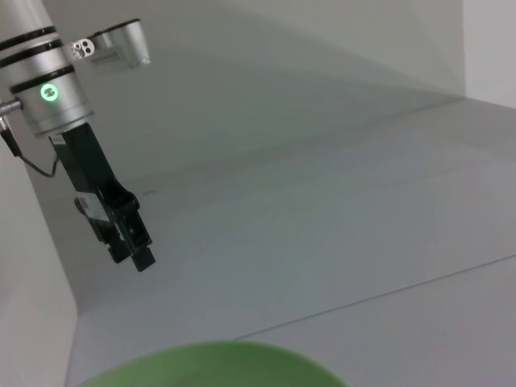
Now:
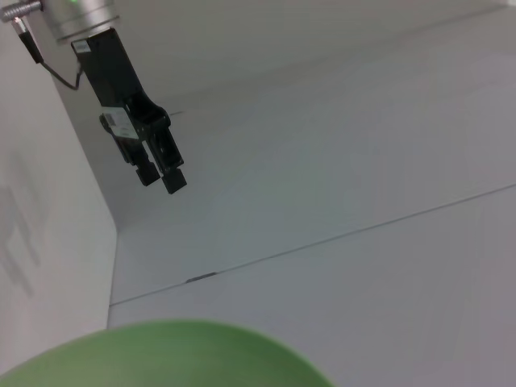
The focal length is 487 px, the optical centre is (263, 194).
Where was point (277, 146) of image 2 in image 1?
[248, 222]
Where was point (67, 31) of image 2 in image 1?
[44, 127]
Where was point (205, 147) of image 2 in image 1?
[179, 224]
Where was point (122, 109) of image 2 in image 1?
[94, 194]
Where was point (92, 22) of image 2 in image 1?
[68, 119]
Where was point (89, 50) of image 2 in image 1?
[64, 143]
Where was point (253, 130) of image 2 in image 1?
[225, 207]
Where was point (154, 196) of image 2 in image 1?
[126, 274]
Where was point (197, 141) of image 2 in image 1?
[171, 218]
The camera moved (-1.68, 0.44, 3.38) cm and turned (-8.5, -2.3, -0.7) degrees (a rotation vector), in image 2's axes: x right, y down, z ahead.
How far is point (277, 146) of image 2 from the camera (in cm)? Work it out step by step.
In image 1: (248, 222)
Lens distortion: small
Corrected for the turn = (248, 222) rotated by (8.5, 2.3, 0.7) degrees = (268, 150)
Parallax in x = 268 - 277 = -9 px, too small to triangulate
Estimated depth ~ 88.5 cm
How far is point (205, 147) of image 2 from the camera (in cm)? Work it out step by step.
In image 1: (179, 224)
Lens distortion: small
Corrected for the turn = (179, 224) rotated by (8.5, 2.3, 0.7) degrees = (199, 151)
Parallax in x = 199 - 205 = -6 px, too small to triangulate
Estimated depth ~ 94.0 cm
